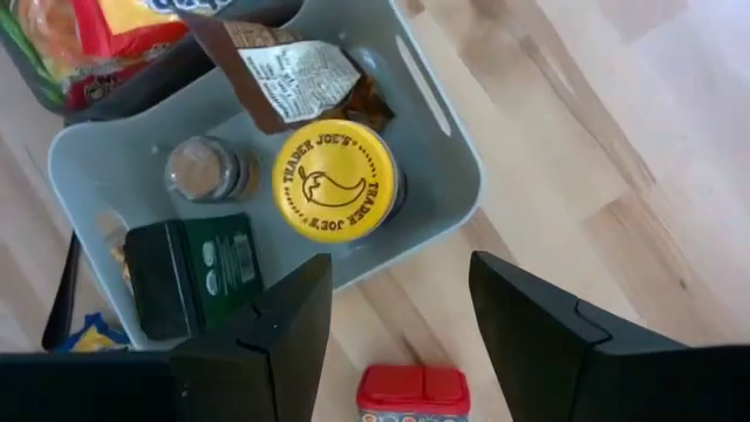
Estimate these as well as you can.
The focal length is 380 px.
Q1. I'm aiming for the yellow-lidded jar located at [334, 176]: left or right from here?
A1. left

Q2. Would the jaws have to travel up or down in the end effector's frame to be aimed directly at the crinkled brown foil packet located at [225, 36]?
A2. up

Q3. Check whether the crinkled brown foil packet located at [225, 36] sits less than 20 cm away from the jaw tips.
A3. yes

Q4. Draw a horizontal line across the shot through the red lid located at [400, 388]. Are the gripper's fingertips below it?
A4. no

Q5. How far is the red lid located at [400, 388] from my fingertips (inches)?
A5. 5.6 in

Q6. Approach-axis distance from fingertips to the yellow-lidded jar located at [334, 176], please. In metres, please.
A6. 0.047 m

